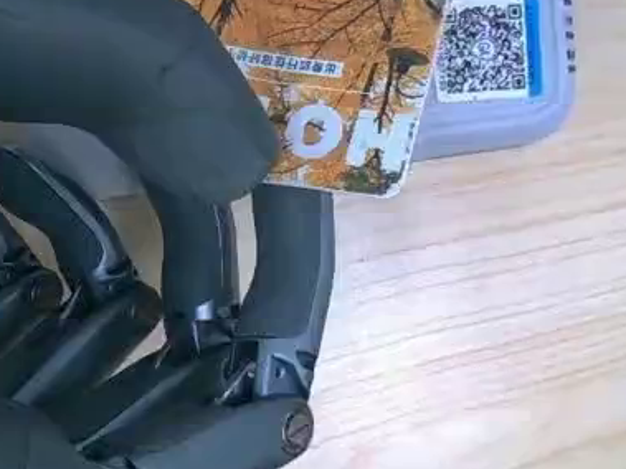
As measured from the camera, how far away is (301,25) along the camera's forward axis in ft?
0.486

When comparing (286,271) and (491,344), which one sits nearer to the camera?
(286,271)

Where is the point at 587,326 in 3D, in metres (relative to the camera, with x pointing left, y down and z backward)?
(-0.077, 0.026, -0.209)

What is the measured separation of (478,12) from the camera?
6.56 inches

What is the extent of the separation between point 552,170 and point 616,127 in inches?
0.83

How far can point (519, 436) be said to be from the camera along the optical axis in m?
0.210

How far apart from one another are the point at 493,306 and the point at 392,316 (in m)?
0.029

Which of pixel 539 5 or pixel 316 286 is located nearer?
pixel 316 286

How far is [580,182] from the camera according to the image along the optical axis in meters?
0.202

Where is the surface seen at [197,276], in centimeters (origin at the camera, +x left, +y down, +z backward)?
(2.1, 0.7, -12.5)

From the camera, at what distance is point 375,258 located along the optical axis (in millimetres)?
194

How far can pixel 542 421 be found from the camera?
210 millimetres

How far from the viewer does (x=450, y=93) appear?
0.166 metres

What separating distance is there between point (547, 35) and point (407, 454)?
0.117 meters

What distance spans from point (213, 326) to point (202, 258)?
0.012 meters

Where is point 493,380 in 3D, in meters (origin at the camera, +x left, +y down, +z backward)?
(-0.051, 0.042, -0.206)

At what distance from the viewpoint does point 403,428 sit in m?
0.203

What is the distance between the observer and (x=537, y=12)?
0.169 m

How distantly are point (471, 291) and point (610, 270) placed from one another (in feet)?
0.134
